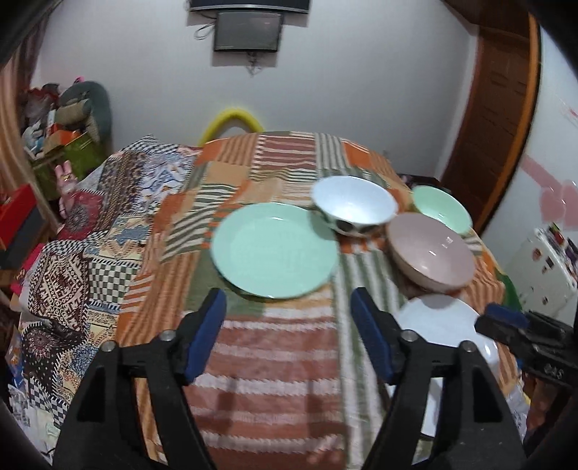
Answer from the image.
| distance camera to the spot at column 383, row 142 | 1678 millimetres |
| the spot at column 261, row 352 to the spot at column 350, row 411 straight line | 118 millimetres |
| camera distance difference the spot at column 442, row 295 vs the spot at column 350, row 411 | 83 millimetres |
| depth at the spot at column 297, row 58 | 1105 millimetres |
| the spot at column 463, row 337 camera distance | 209 millimetres |
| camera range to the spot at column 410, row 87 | 1340 millimetres |
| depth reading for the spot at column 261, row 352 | 217 millimetres |
